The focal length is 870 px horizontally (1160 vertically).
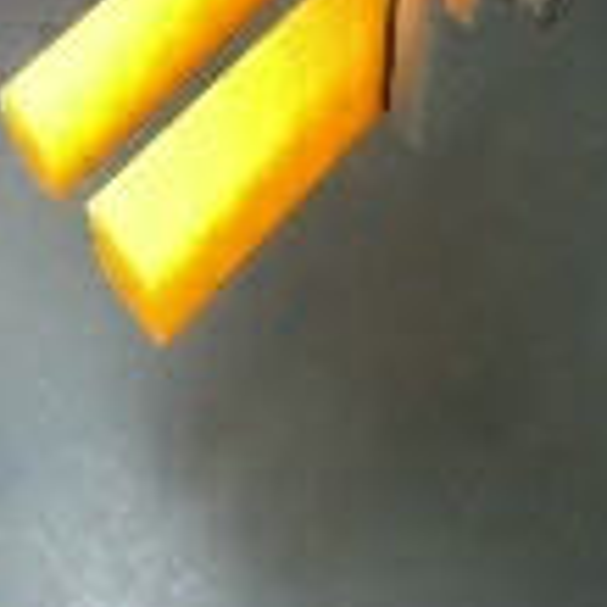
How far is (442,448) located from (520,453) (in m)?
0.02

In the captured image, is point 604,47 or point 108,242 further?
point 604,47

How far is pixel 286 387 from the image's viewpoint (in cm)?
19.2

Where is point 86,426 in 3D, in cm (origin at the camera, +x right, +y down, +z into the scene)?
(-4.7, 1.9, 18.9)

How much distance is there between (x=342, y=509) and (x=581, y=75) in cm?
10.6

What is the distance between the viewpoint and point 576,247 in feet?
0.67

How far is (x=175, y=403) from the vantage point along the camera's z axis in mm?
191

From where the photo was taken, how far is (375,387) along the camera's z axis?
0.19 m

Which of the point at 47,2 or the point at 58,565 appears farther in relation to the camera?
the point at 47,2

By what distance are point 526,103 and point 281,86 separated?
11.6 cm

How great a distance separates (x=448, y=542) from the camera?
0.18 meters

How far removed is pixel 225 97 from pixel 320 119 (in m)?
0.01

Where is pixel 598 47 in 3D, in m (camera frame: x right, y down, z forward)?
(0.078, -0.051, 0.225)

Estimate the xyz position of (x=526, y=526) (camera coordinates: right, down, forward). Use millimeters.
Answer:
(45, 33, 182)

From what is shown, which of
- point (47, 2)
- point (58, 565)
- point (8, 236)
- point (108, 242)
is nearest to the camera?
point (108, 242)

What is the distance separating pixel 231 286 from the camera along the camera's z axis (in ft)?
0.66

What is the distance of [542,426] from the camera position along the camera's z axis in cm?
18.9

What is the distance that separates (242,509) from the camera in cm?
18.3

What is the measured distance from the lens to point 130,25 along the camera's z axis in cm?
12.8

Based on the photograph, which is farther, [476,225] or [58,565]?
[476,225]

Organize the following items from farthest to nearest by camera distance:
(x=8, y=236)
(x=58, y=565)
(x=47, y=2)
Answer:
(x=47, y=2) > (x=8, y=236) > (x=58, y=565)

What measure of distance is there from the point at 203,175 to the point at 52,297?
3.76 inches
